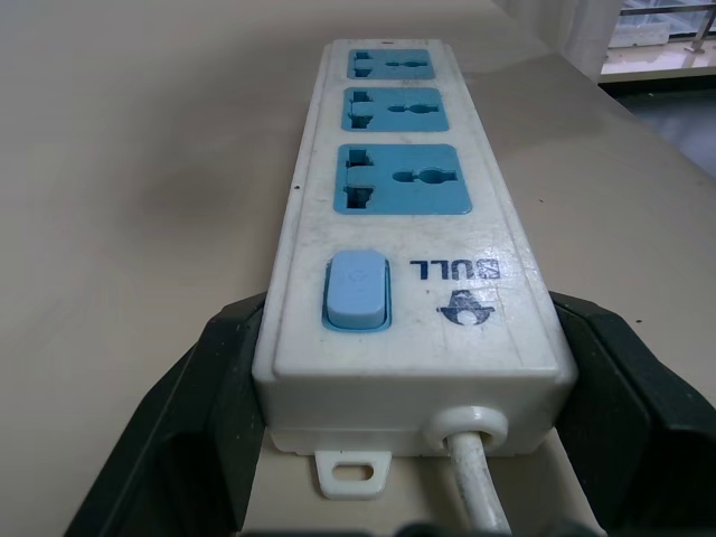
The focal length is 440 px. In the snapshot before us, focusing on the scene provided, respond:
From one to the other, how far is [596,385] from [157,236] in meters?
0.136

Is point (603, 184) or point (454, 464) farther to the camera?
point (603, 184)

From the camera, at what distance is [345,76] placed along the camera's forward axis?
0.544ft

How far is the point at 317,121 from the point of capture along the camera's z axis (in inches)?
5.48

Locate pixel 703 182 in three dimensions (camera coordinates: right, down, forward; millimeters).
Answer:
(133, -34, 168)

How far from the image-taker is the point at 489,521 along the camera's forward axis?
72mm

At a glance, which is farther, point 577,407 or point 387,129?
point 387,129

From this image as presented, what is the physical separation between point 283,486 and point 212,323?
40 mm

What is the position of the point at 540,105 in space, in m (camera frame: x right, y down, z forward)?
(0.091, -0.082, 0.219)

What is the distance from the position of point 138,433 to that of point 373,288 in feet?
0.146

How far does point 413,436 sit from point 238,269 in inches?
3.02

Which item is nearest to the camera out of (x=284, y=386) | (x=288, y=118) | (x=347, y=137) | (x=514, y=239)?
(x=284, y=386)

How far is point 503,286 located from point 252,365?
50 mm

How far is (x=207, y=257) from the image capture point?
0.461ft

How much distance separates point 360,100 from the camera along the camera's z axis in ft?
0.512

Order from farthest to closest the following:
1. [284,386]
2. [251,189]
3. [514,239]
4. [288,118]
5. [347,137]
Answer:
1. [288,118]
2. [251,189]
3. [347,137]
4. [514,239]
5. [284,386]

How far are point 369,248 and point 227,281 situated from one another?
0.058 meters

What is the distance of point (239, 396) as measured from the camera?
0.071 m

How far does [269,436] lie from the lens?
97 mm

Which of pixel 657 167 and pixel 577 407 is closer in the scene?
pixel 577 407

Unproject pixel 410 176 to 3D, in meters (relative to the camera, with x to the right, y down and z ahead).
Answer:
(0.014, -0.025, 0.117)

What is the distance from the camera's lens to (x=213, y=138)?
0.198 meters

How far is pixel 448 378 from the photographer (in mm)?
74
